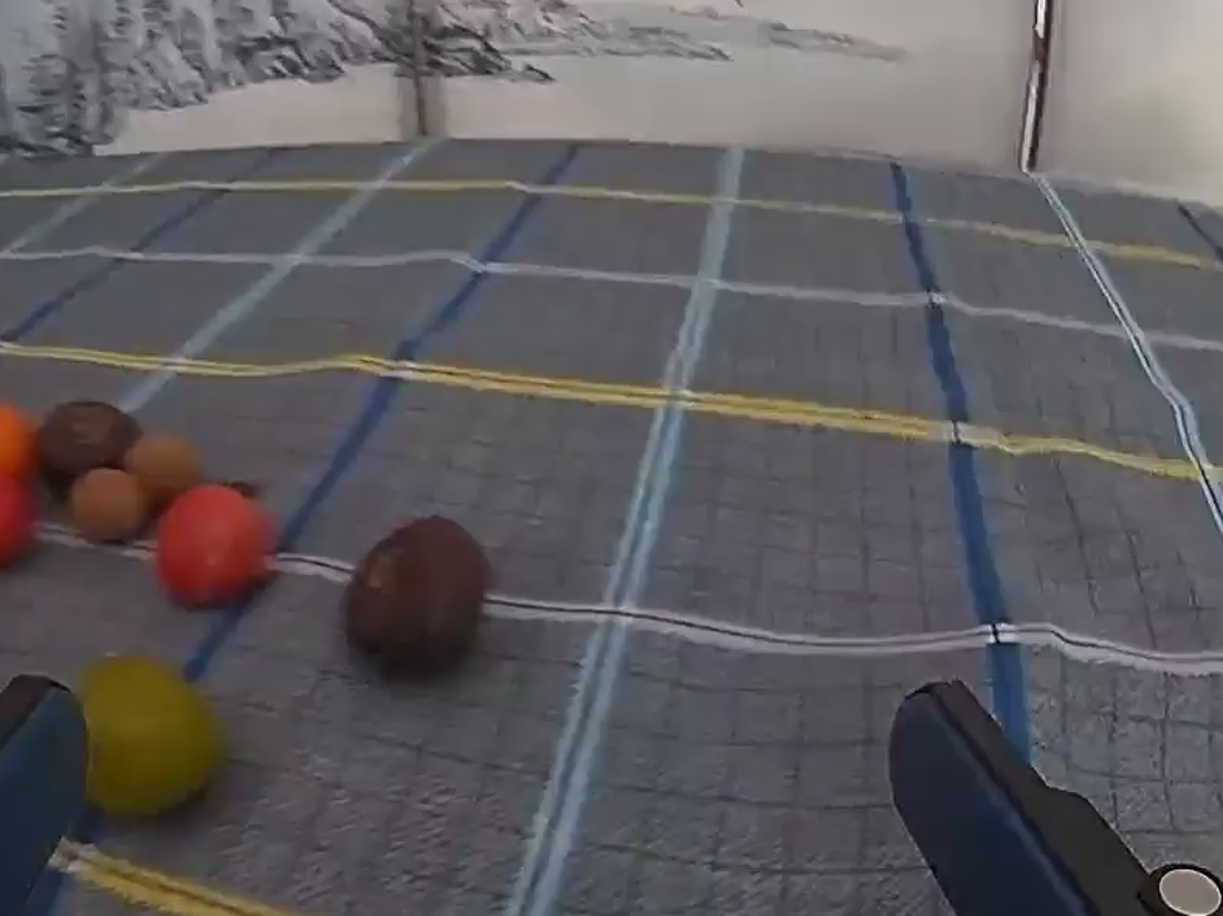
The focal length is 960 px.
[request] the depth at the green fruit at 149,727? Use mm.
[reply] 200 millimeters
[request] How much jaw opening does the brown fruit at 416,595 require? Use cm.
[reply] 3.5 centimeters
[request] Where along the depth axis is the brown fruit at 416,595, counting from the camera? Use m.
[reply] 0.240 meters
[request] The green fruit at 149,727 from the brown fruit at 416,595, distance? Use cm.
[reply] 7.6 centimeters
